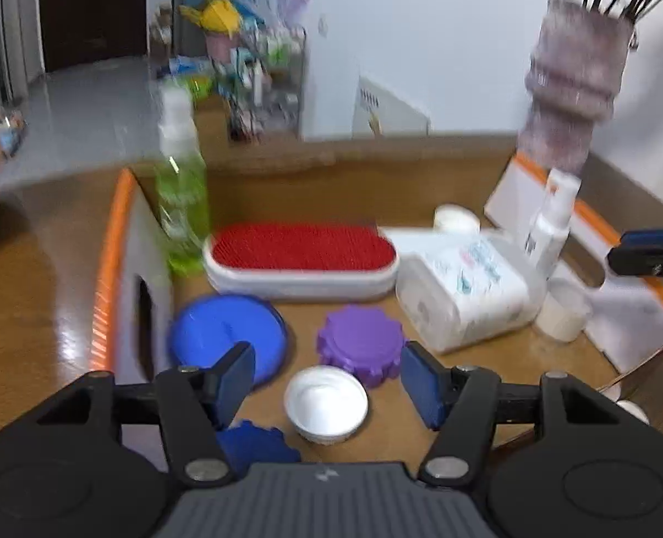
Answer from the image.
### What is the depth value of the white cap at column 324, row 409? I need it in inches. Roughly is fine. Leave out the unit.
8

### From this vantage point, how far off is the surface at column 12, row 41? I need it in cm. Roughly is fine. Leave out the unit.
229

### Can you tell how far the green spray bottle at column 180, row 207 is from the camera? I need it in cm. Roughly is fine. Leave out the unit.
24

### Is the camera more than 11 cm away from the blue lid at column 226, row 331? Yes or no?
yes

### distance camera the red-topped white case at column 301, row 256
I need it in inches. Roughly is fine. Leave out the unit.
10

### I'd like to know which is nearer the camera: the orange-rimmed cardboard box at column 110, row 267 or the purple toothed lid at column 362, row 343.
orange-rimmed cardboard box

